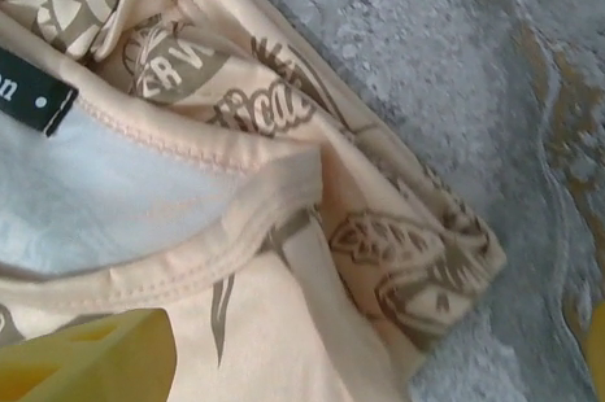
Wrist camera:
In the gripper's forward direction, the gap from the tips to the small dark label located at (0, 78) measures 65 mm.
In the gripper's forward direction, the gap from the tips to the t-shirt located at (208, 179) measures 42 mm.
Lining my fingers up with the t-shirt located at (208, 179) takes a sideways move of 43 mm to the left.
Taken left-right from the claw, the small dark label located at (0, 78) is located 105 mm to the left.
